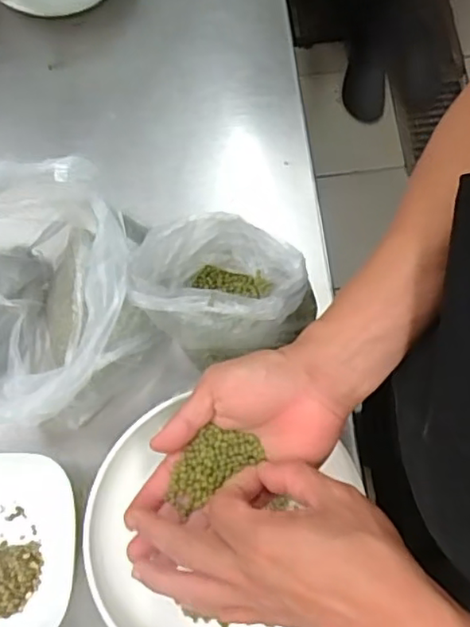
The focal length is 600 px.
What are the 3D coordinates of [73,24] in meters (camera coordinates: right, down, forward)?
(-0.168, -0.306, 0.668)

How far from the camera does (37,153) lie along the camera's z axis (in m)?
0.618

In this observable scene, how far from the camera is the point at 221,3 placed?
672 mm

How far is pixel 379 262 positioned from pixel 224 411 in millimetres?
139

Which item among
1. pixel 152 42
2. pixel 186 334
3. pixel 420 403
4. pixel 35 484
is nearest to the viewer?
pixel 420 403

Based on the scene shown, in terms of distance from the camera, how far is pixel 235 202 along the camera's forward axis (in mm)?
613

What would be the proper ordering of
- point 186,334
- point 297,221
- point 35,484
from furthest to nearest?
point 297,221, point 35,484, point 186,334

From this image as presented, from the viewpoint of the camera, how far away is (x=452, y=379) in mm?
320

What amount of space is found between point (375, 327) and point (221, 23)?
447 mm

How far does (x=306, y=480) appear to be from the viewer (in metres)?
0.353

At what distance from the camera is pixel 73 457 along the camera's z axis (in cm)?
55.1

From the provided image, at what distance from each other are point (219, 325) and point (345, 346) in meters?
0.109

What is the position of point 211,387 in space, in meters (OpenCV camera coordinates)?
(-0.014, 0.048, 0.390)

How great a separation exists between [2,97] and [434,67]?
1305mm

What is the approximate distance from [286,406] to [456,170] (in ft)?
0.605

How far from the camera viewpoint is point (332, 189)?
4.919ft

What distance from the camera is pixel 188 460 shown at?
0.406 metres

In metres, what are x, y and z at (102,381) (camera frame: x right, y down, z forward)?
(-0.109, 0.058, 0.522)

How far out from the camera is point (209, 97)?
64.5 cm

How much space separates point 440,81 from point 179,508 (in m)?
1.525

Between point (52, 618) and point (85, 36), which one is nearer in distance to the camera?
point (52, 618)

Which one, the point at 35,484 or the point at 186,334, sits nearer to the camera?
the point at 186,334

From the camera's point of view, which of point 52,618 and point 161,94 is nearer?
point 52,618
